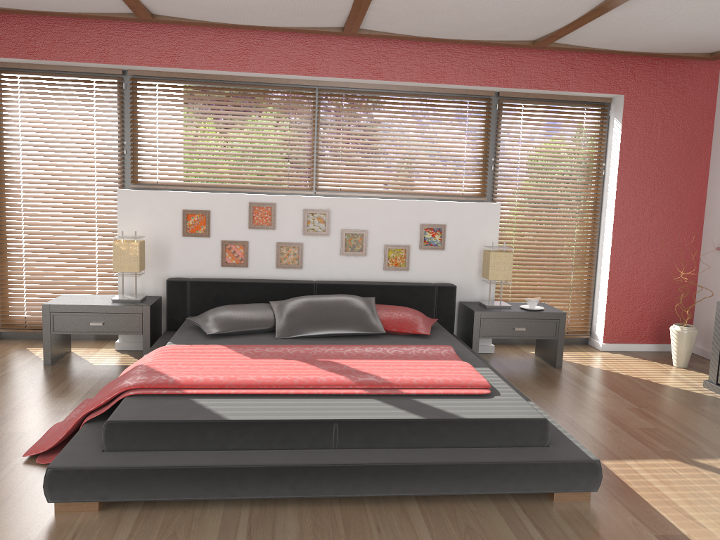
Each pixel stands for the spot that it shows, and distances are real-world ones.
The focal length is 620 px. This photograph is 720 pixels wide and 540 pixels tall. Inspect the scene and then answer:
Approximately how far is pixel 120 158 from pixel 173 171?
40cm

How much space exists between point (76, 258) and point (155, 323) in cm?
96

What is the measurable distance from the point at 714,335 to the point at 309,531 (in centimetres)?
329

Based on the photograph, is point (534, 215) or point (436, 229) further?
point (534, 215)

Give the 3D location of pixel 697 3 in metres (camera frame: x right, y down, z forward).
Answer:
(1.88, -1.48, 3.48)

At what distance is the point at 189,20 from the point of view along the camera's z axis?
14.0 ft

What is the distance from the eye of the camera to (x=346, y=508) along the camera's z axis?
8.11 feet

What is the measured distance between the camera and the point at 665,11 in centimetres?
361

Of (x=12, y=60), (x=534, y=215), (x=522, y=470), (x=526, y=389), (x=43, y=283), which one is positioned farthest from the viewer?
(x=534, y=215)

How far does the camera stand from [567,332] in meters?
5.43

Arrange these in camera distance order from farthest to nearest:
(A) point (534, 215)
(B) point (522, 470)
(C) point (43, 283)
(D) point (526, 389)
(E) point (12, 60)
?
(A) point (534, 215)
(C) point (43, 283)
(E) point (12, 60)
(D) point (526, 389)
(B) point (522, 470)

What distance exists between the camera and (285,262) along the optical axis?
4758 millimetres

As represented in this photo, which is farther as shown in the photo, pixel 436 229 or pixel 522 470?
pixel 436 229

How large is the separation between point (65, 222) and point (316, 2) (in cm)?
265

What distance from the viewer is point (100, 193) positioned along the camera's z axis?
482cm

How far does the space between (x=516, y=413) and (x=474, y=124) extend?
2.99 meters

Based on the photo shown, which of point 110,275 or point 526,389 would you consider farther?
point 110,275

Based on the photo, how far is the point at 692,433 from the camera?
11.2 feet

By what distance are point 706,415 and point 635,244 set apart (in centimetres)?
181

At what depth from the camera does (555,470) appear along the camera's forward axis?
8.34ft

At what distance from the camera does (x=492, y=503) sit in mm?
2552

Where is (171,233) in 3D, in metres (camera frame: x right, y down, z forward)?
(-1.40, -0.27, 4.64)

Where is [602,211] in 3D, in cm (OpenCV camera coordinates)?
(206, -50, 531)
